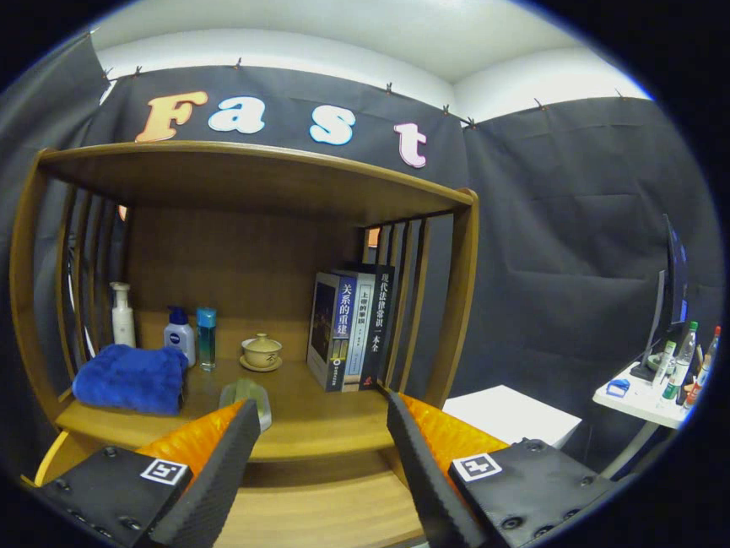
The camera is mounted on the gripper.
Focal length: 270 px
Comparing pixel (226, 318) with pixel (327, 120), the nearer to the camera is pixel (226, 318).
Along the camera's viewing axis, pixel (276, 344) is 53 cm out.
Pixel (325, 262) has a depth from the camera of 63 cm.
